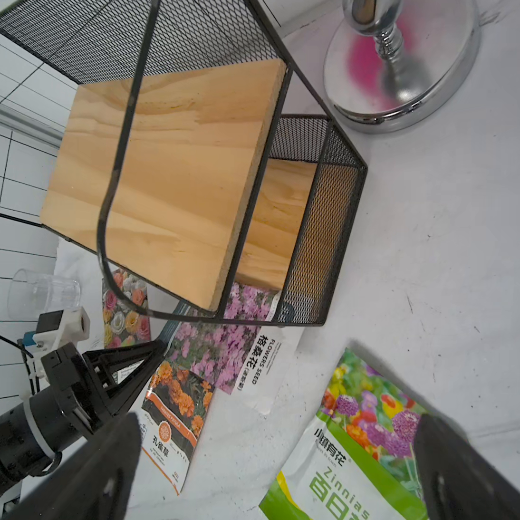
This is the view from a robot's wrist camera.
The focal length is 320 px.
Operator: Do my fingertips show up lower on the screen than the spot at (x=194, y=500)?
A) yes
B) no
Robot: B
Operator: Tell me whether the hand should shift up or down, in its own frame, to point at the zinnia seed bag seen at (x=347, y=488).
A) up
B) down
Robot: B
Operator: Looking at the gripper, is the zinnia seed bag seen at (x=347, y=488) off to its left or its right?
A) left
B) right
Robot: B
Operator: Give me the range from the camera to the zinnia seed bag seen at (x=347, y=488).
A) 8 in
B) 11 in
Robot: B
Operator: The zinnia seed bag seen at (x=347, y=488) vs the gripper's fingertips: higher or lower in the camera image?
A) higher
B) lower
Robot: B
